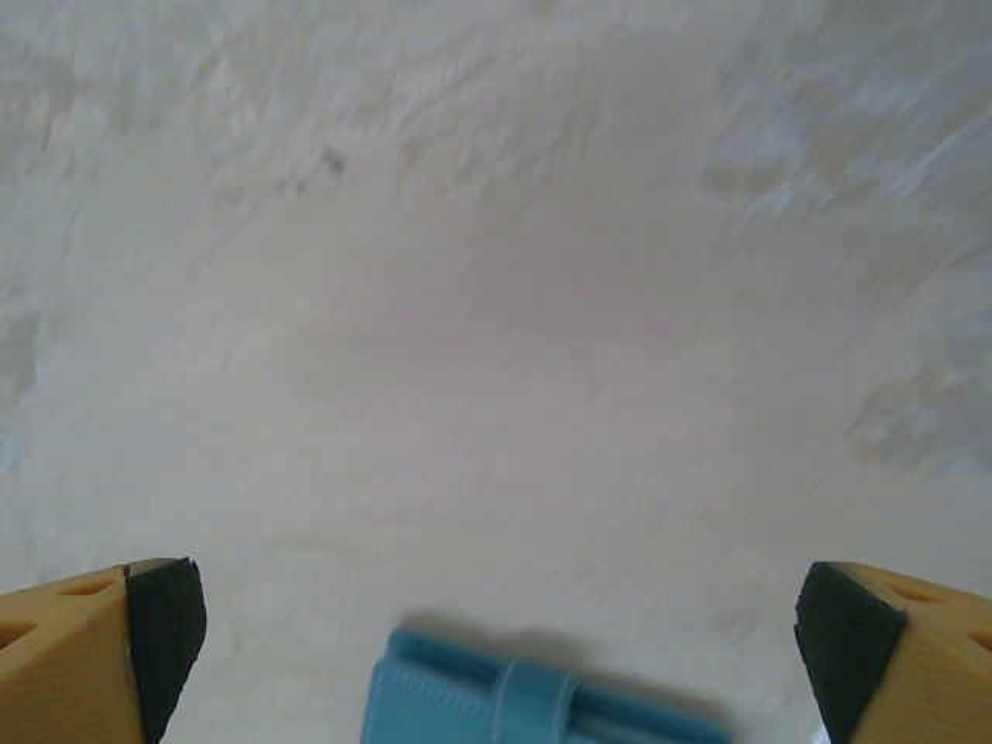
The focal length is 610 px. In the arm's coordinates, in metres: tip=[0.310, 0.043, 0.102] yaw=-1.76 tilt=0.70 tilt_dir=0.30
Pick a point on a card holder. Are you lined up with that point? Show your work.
Card holder: pixel (439, 690)
Spot straight below the gripper: (613, 524)
Error right in the picture: about -0.050 m
Error up in the picture: about -0.047 m
Picture right, in the arm's axes = (cos(yaw), sin(yaw)) = (cos(-1.76), sin(-1.76)) = (-0.188, -0.982)
Picture up, in the arm's axes = (-sin(yaw), cos(yaw)) = (0.982, -0.188)
Move = error right * picture right + error up * picture up = -0.050 * (-0.188, -0.982) + (-0.047) * (0.982, -0.188) = (-0.037, 0.058) m
Target = tip + move = (0.310, 0.043) + (-0.037, 0.058) = (0.273, 0.101) m
Distance to move = sqrt((-0.037)^2 + 0.058^2) = 0.069 m
Lined up (within 0.02 m)? 0.069 >= 0.02, so no
